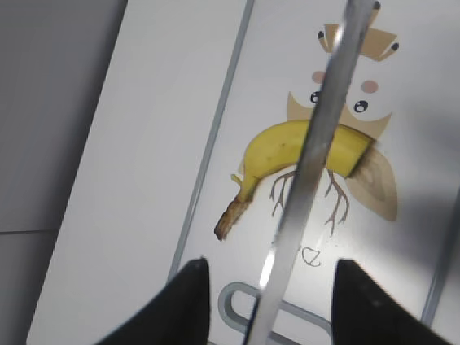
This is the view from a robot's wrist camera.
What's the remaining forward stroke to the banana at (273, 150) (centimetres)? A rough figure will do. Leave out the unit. 22
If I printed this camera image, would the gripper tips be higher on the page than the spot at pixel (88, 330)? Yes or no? Yes.
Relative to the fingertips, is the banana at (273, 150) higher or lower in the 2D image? Higher.
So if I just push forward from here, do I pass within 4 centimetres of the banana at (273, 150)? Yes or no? Yes.
